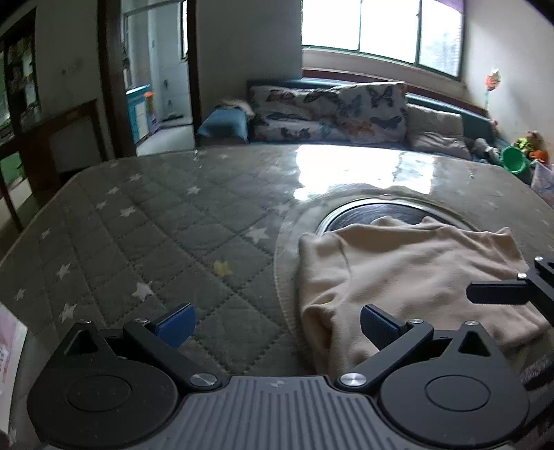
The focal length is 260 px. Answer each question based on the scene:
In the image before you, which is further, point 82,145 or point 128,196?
point 82,145

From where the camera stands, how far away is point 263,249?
25.7 centimetres

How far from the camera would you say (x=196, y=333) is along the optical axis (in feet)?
0.597

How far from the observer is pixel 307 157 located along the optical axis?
451mm

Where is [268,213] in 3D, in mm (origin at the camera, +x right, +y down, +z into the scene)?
(-11, -36, 309)

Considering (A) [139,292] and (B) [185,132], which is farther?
(B) [185,132]

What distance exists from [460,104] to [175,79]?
13.062 feet

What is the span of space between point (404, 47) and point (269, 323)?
305.5 centimetres

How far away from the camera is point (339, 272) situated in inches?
8.28

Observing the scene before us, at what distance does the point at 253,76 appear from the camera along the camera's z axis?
1.612m

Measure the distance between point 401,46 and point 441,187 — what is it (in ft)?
8.813

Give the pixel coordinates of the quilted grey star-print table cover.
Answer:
(145,222)

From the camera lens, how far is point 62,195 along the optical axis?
0.364 meters

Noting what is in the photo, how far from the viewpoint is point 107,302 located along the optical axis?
196 millimetres

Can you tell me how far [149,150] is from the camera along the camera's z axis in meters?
2.425

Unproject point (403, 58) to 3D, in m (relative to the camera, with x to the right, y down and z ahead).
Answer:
(1.345, -1.980, 1.981)

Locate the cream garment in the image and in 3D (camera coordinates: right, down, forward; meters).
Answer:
[409,277], at (0.114, 0.030, 0.203)

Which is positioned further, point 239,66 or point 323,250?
point 239,66

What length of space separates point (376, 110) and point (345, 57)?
950mm
